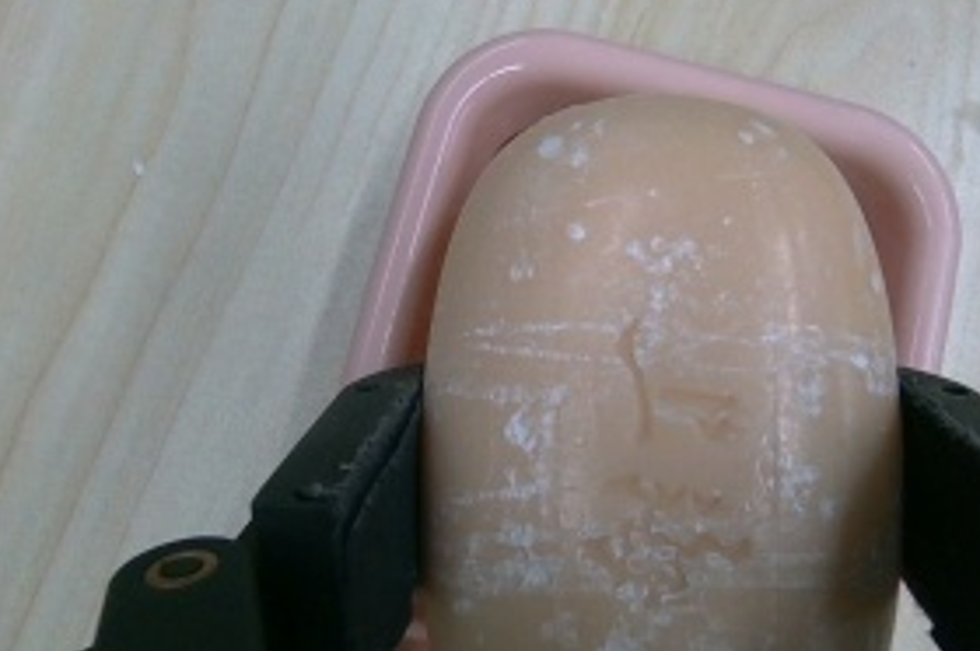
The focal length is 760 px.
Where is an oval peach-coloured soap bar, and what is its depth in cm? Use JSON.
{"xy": [663, 386], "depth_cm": 7.6}
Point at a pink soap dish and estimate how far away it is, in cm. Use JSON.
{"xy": [530, 75], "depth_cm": 11.8}
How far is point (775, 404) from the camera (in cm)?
7.6
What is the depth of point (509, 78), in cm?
11.7
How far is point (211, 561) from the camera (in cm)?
6.6
